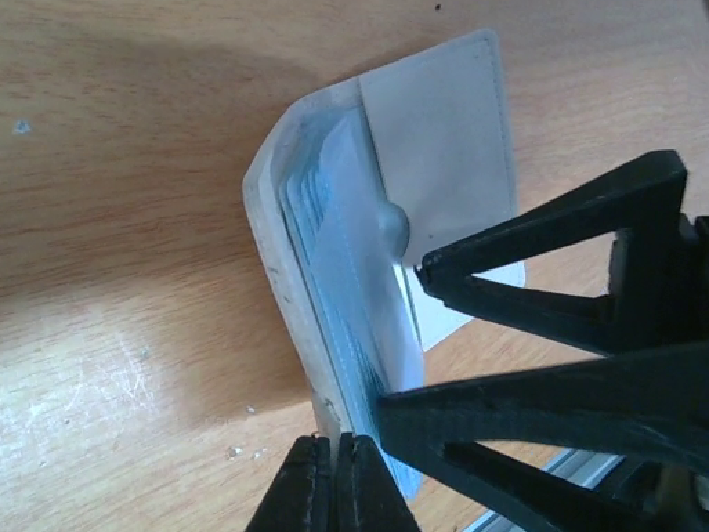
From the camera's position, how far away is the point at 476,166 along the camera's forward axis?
0.20m

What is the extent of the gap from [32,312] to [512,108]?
190mm

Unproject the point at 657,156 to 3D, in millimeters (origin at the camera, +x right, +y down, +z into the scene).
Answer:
(85, -31, 156)

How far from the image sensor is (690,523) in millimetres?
100

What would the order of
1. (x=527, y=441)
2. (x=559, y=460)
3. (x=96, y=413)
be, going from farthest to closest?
(x=559, y=460) > (x=96, y=413) > (x=527, y=441)

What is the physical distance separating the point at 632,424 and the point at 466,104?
0.445 feet

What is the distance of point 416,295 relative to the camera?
20.0cm

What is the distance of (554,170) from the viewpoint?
10.09 inches

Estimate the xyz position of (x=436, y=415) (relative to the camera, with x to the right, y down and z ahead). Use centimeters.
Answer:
(1.7, 3.2, 11.5)

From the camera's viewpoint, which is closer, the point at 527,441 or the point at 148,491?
the point at 527,441

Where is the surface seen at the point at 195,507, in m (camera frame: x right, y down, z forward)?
(-0.047, 0.072, 0.158)

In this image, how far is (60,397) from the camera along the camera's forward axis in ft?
0.42

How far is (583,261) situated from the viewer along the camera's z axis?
0.29 metres

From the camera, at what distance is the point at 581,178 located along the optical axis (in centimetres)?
27.3

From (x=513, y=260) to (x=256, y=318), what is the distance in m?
0.08

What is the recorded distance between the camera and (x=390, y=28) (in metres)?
0.17

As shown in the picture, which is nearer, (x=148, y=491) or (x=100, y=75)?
(x=100, y=75)

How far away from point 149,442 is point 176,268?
0.05 meters

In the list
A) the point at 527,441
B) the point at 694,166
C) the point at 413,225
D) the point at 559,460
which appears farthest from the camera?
the point at 694,166

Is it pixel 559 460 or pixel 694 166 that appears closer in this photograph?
pixel 559 460

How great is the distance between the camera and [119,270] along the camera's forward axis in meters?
0.13

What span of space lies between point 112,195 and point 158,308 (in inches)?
1.24

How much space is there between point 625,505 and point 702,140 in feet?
1.09
